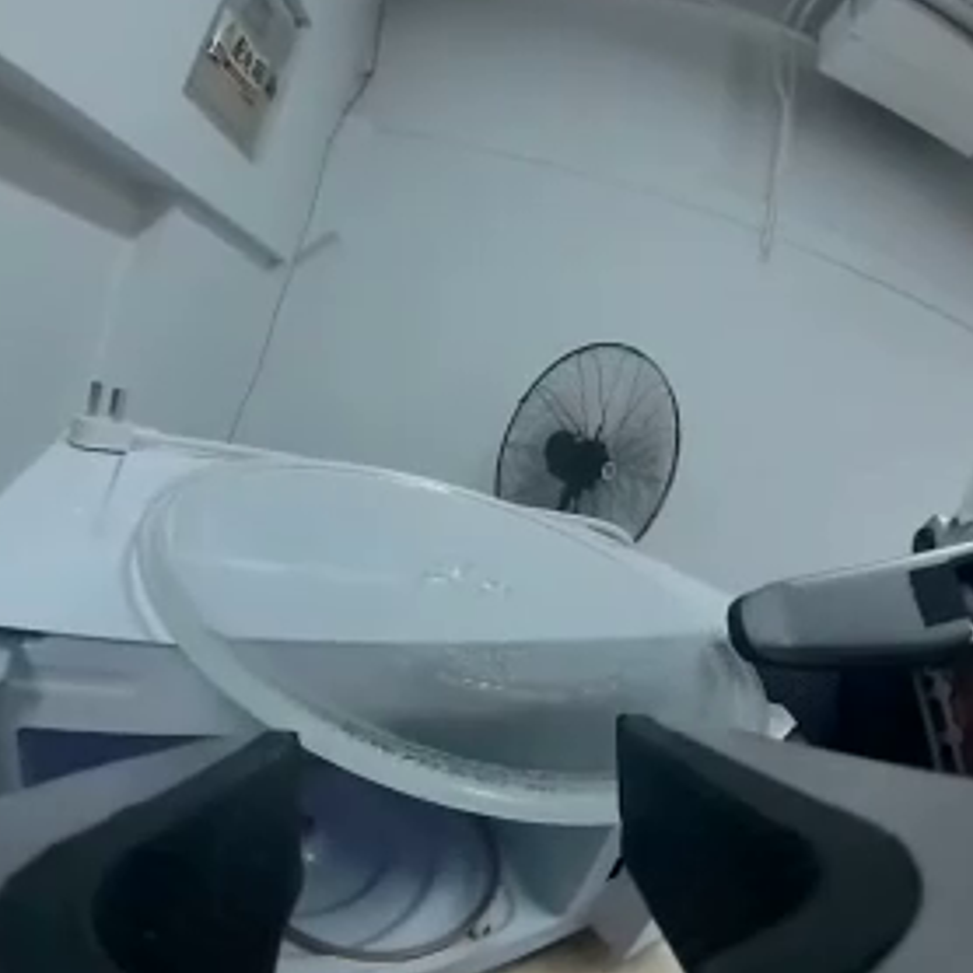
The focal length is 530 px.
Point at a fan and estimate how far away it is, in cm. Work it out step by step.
Location: (593, 442)
Endpoints: (520, 408), (677, 455)
Apparent span = √((677 − 520)² + (455 − 408)²) = 164 px
Physical span ≈ 53.0 cm
Depth = focal length × physical span / apparent span = 530 × 53.0 / 164 = 171.3 cm
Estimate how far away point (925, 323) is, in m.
1.759
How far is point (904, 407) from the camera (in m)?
1.793
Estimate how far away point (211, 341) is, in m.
1.596
